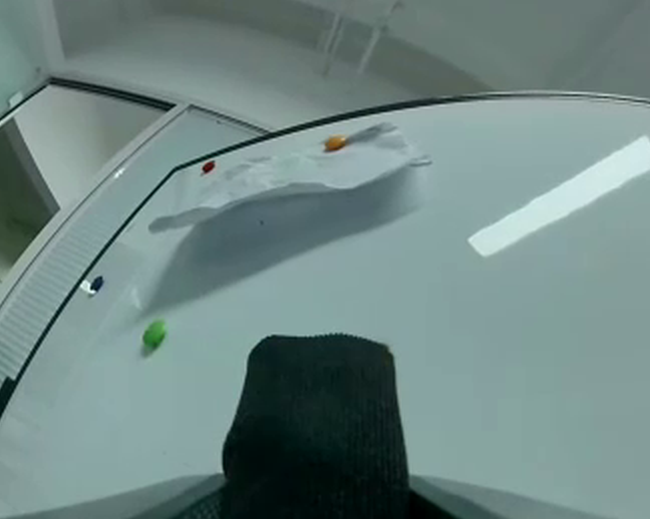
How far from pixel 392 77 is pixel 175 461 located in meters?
2.034

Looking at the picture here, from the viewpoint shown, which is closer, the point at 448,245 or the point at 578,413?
the point at 578,413

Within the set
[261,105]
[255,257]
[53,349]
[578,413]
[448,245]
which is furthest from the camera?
[261,105]

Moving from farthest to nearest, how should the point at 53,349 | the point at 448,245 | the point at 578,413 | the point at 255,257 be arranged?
the point at 53,349, the point at 255,257, the point at 448,245, the point at 578,413

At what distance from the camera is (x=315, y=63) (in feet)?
5.157

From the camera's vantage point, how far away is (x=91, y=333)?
0.283 metres

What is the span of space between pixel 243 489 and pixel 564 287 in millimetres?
161

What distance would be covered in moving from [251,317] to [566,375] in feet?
0.572

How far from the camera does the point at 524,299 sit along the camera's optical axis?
0.424 ft

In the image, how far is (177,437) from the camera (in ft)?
0.478

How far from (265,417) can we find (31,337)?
80.5 cm

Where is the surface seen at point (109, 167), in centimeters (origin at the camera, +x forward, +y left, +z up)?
(84.9, 67.7, 32.6)

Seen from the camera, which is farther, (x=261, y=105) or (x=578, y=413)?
(x=261, y=105)

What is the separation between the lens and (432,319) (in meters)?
0.141

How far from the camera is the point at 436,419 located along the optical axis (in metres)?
0.107

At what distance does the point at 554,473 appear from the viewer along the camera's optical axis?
0.076 meters

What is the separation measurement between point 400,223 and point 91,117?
1586 millimetres

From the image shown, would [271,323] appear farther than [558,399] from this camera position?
Yes

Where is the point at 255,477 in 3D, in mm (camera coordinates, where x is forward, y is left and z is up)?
(73, 21, -64)

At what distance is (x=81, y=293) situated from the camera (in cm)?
39.4

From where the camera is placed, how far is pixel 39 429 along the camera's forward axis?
20.6 cm

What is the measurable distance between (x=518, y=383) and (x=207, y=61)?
167.8 centimetres

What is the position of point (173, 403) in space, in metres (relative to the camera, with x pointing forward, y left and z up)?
(0.166, 0.099, -0.090)
